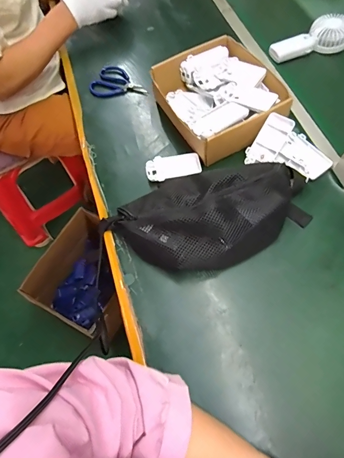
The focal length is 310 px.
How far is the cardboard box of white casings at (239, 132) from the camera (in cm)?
58.0
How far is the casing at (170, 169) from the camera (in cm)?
55.7
